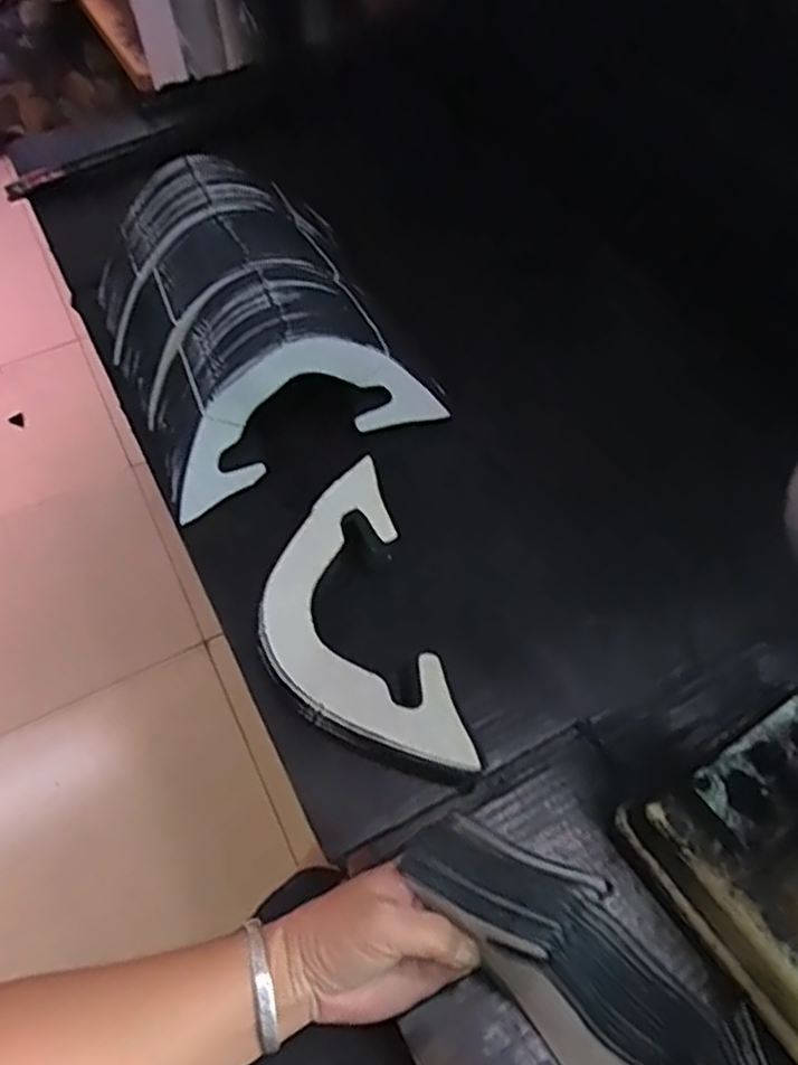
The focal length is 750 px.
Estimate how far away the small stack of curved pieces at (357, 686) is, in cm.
55.3
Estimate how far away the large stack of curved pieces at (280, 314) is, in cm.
71.5
